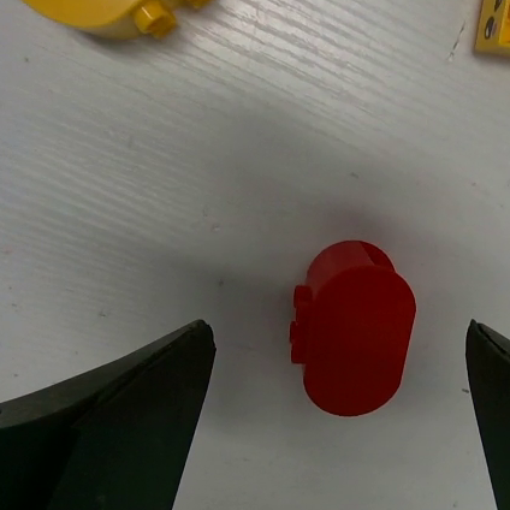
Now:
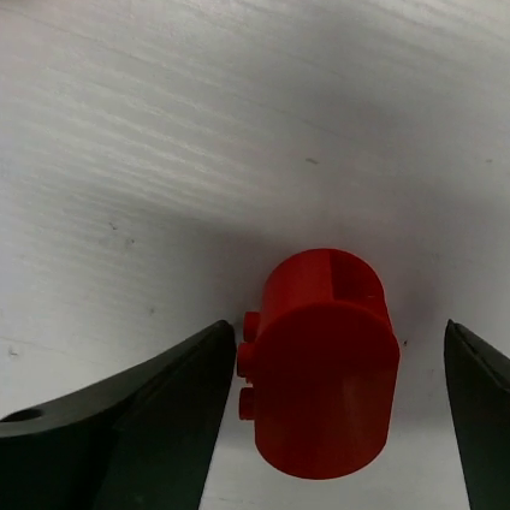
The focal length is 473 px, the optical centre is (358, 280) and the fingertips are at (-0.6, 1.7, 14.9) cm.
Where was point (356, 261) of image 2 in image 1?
[378, 251]
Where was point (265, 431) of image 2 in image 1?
[312, 373]
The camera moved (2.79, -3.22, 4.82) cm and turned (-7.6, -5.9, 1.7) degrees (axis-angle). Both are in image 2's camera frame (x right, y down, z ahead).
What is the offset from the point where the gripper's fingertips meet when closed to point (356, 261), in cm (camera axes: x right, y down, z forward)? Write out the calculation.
In image 1: (378, 251)
Lens distortion: small
With the camera's turn undone = (378, 251) rotated by (7.6, 5.9, -1.7) degrees = (426, 185)
Shift in y = 185 - 261 = -76 px
Pixels from centre = 185 - 280 = -95 px
Depth = (focal length · move down - pixels from centre · move ahead) / shift = (473 · (-3.22) - (-95) · 4.82) / (-76) = (-1523.06 - (-457.9)) / (-76) = -1065.16 / (-76) = 14.0 cm
Right of the camera = (x - centre x) · depth / focal length = (356 - 358) · 14.0 / 473 = -0.1 cm
Down from the camera = (y - centre y) · depth / focal length = (261 - 280) · 14.0 / 473 = -0.6 cm
From the fingertips = (right, down, depth) - fingertips = (-0.1, -0.6, 14.0) - (-0.6, 1.7, 14.9) = (0.5, -2.3, -0.9) cm
Is that point where the fingertips would close? no
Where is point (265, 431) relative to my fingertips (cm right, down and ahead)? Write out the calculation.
In image 1: (312, 373)
Lens distortion: small
With the camera's turn undone = (312, 373) rotated by (7.6, 5.9, -1.7) degrees = (363, 309)
Shift in y = 309 - 431 = -122 px
Pixels from centre = 309 - 280 = 29 px
Depth = (focal length · move down - pixels from centre · move ahead) / shift = (473 · (-3.22) - 29 · 4.82) / (-122) = (-1523.06 - 139.78) / (-122) = -1662.84 / (-122) = 13.6 cm
Right of the camera = (x - centre x) · depth / focal length = (265 - 358) · 13.6 / 473 = -2.7 cm
Down from the camera = (y - centre y) · depth / focal length = (431 - 280) · 13.6 / 473 = 4.3 cm
From the fingertips = (right, down, depth) - fingertips = (-2.7, 4.3, 13.6) - (-0.6, 1.7, 14.9) = (-2.1, 2.6, -1.3) cm
Is that point where the fingertips would close? maybe
